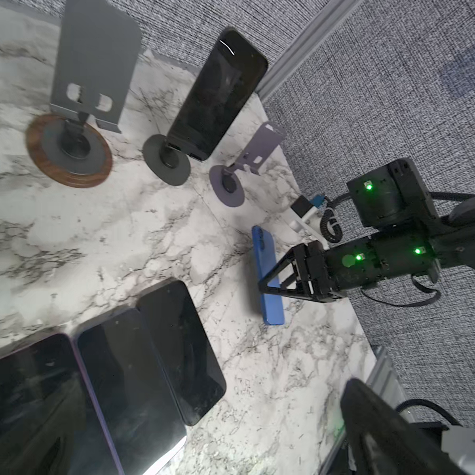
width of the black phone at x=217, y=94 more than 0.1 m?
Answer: No.
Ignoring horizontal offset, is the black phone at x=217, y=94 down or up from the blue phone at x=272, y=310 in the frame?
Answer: up
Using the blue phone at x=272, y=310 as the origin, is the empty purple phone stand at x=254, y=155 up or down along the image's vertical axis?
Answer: up
